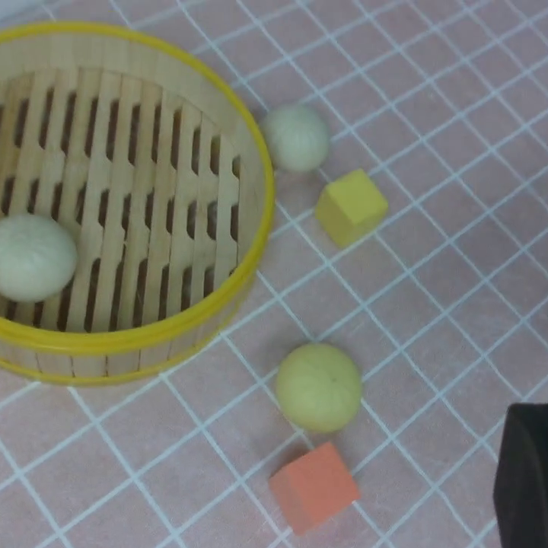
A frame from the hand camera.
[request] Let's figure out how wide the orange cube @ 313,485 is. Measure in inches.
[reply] 1.8 inches.
